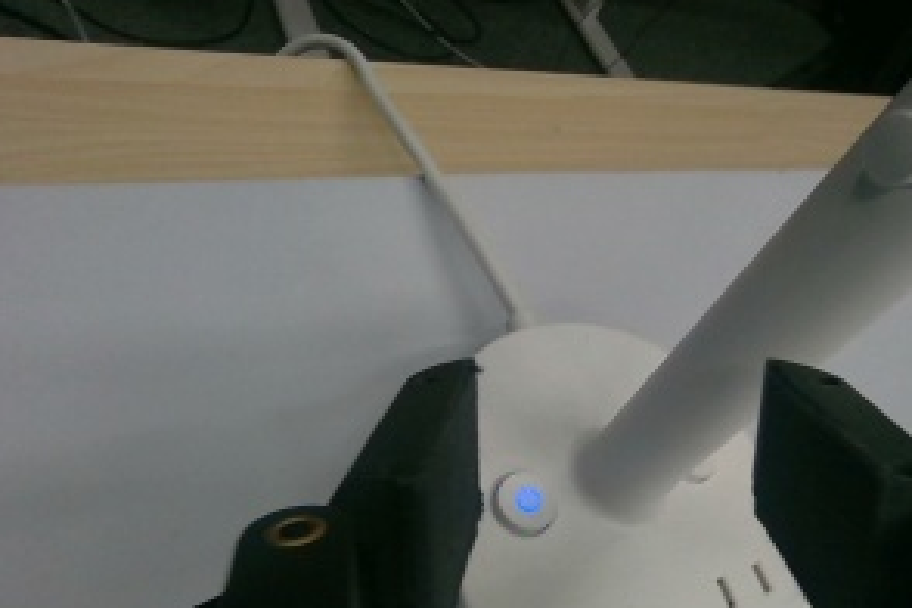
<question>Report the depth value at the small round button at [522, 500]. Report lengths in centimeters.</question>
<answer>15.9 cm.</answer>
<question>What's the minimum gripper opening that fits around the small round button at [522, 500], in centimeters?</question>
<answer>1.5 cm.</answer>
